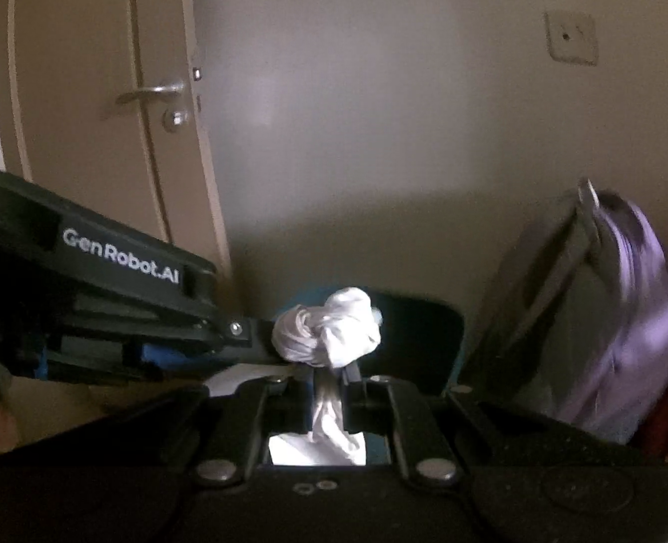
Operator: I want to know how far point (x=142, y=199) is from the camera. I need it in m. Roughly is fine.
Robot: I'd say 0.73 metres.
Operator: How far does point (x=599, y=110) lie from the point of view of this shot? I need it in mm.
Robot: It's 435 millimetres away.
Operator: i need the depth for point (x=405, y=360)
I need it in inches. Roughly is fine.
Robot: The camera is 19 inches from point (x=405, y=360).
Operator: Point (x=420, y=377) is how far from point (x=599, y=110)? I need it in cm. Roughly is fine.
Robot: roughly 51 centimetres
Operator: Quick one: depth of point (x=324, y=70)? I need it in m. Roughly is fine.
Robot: Somewhere near 0.60 metres.
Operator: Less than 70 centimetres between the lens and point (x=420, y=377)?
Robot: yep
